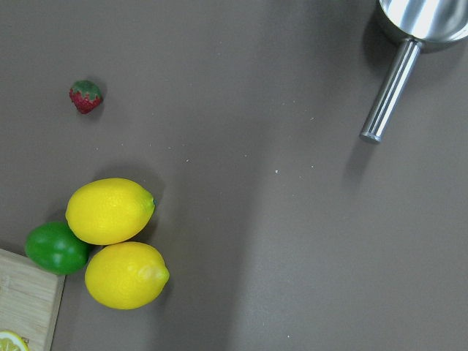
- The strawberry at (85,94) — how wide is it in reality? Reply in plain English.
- I'd put it at 0.03m.
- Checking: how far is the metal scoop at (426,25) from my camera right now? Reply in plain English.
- Somewhere near 0.30m.
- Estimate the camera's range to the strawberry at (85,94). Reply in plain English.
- Approximately 0.36m.
